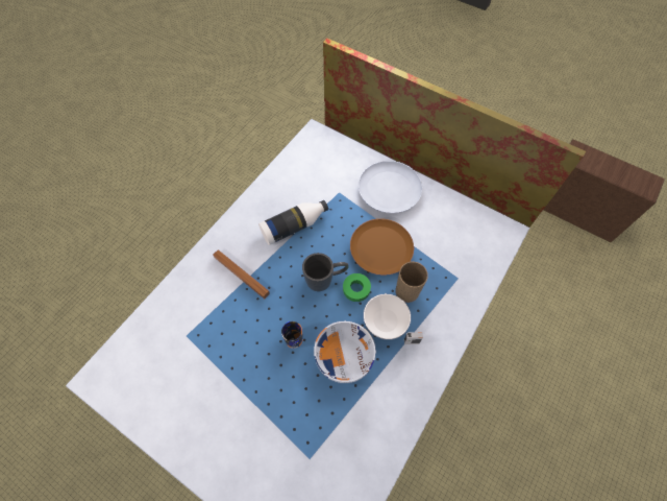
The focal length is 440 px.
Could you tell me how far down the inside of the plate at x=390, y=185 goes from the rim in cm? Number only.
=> 1.9
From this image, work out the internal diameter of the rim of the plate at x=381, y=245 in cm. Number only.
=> 16.0
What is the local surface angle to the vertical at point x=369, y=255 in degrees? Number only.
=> 90
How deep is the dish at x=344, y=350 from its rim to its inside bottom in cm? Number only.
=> 5.1
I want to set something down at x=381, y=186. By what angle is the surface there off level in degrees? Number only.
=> 0
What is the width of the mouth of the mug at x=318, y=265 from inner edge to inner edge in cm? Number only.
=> 6.4
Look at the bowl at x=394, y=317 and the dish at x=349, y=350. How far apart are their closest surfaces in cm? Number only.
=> 1.2
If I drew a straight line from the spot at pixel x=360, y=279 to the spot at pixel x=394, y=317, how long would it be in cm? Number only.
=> 12.5
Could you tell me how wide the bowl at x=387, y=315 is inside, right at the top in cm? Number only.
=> 10.5
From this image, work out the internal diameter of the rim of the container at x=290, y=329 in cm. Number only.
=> 4.3
